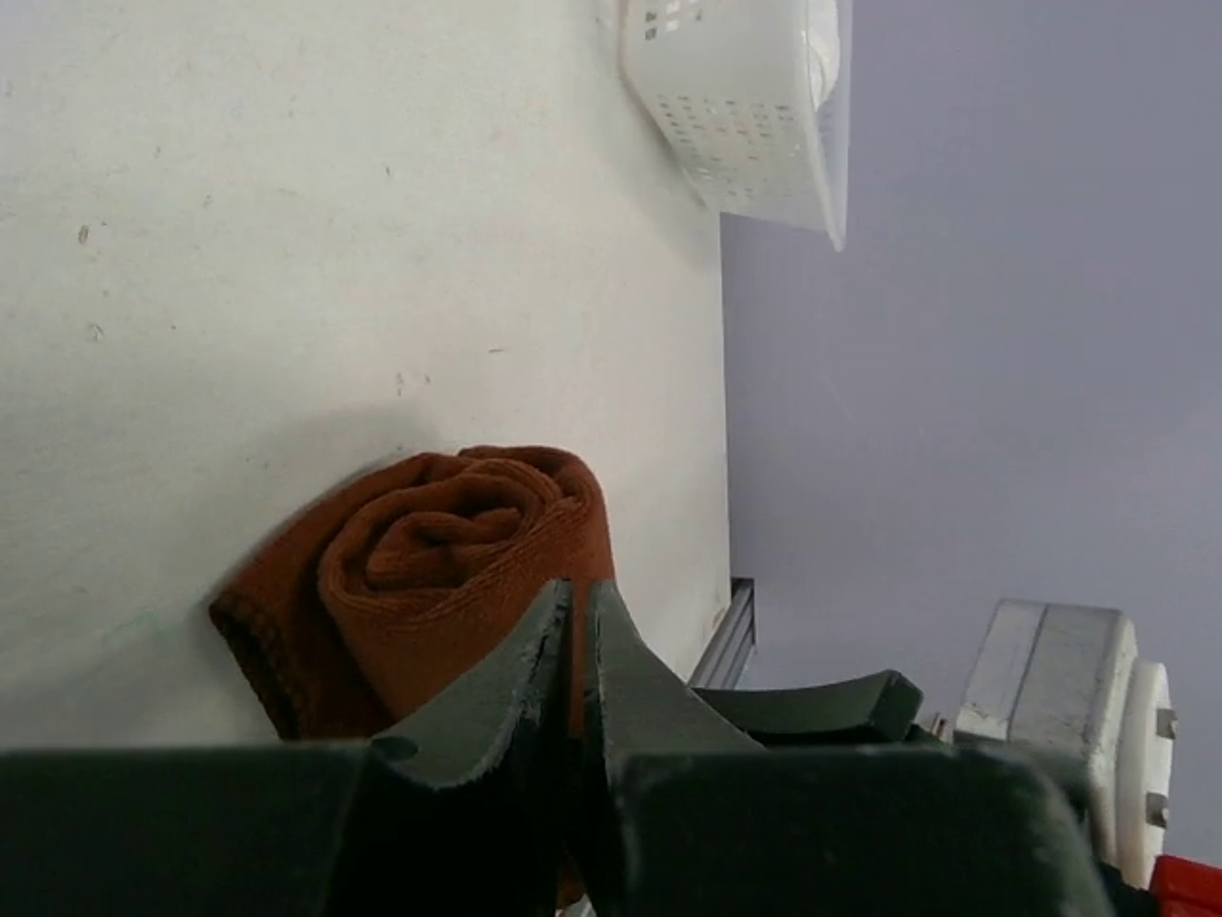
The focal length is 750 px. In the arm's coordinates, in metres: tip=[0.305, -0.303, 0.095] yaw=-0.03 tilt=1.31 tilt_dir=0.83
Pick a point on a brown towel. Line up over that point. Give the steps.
Brown towel: at (409, 572)
Spot straight below the gripper: (255, 561)
Gap right in the picture ≈ 0.019 m
Gap up in the picture ≈ -0.003 m
Picture right, in the arm's axes = (cos(yaw), sin(yaw)) = (cos(-0.03), sin(-0.03)) = (1.000, -0.030)
Picture up, in the arm's axes = (-sin(yaw), cos(yaw)) = (0.030, 1.000)
Move = gap right × picture right + gap up × picture up = 0.019 × (1.000, -0.030) + (-0.003) × (0.030, 1.000) = (0.019, -0.004) m
New position = tip + move = (0.305, -0.303) + (0.019, -0.004) = (0.324, -0.307) m
Length of the move = √(0.019² + (-0.004)²) = 0.019 m
Lined up already (within 0.02 m)? 0.019 < 0.02, so yes
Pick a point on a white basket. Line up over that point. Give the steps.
White basket: at (718, 67)
Spot straight below the gripper: (255, 561)
Gap right in the picture ≈ 0.234 m
Gap up in the picture ≈ 0.222 m
Picture right, in the arm's axes = (cos(yaw), sin(yaw)) = (cos(-0.03), sin(-0.03)) = (1.000, -0.030)
Picture up, in the arm's axes = (-sin(yaw), cos(yaw)) = (0.030, 1.000)
Move = gap right × picture right + gap up × picture up = 0.234 × (1.000, -0.030) + 0.222 × (0.030, 1.000) = (0.241, 0.215) m
New position = tip + move = (0.305, -0.303) + (0.241, 0.215) = (0.546, -0.088) m
Length of the move = √(0.241² + 0.215²) = 0.323 m
Lined up already (within 0.02 m)? 0.323 ≥ 0.02, so no
